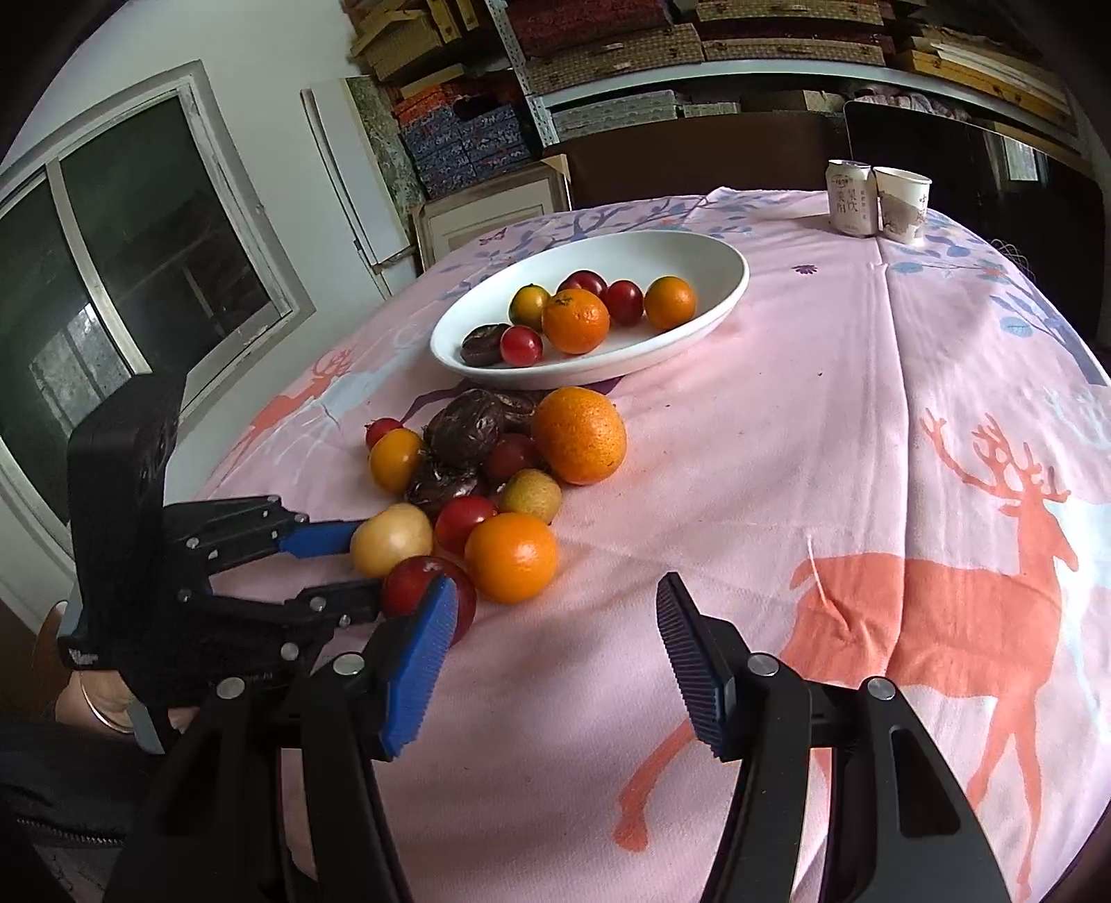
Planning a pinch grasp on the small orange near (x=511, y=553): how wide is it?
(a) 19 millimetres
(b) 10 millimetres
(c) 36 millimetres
(c) 36 millimetres
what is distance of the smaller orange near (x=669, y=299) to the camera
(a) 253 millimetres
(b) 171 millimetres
(a) 253 millimetres
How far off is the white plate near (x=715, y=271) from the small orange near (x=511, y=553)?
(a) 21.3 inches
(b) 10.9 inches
(b) 10.9 inches
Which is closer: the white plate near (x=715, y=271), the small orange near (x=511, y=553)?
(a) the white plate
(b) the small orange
(b) the small orange
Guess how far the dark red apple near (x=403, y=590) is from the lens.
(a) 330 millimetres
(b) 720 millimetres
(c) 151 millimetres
(c) 151 millimetres
